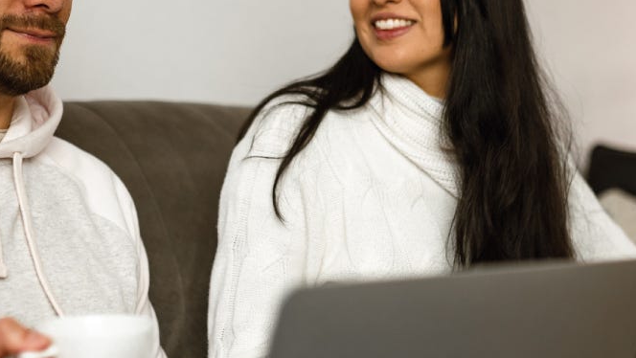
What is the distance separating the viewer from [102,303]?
1.13 metres

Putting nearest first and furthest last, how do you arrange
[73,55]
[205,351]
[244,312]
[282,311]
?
[282,311] → [244,312] → [205,351] → [73,55]

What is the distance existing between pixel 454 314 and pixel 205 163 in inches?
38.7

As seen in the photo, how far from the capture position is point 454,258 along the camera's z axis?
141 cm

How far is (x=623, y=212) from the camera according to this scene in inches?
95.4

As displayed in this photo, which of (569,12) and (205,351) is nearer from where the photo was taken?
(205,351)

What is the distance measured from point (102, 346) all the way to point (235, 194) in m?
0.68

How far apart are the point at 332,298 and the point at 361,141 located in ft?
3.07

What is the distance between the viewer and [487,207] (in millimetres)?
1413

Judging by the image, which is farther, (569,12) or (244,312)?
(569,12)

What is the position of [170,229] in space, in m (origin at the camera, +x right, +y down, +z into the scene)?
(-0.24, 0.08, 1.38)

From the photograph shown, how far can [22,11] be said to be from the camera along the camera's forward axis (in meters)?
1.12

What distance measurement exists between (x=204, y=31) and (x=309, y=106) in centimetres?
49

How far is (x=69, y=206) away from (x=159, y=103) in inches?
16.8

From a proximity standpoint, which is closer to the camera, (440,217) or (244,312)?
(244,312)

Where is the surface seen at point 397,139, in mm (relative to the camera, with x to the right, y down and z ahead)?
(137, -69, 1452)

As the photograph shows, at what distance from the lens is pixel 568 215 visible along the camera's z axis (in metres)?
1.57

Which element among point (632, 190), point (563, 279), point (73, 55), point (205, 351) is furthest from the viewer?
point (632, 190)

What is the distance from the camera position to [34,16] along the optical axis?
3.71 ft

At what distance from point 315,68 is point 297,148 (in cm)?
78

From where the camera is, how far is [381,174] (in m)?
1.43

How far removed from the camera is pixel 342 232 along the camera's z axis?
1.36 meters

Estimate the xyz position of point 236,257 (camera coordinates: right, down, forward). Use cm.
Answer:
(-12, 11, 123)
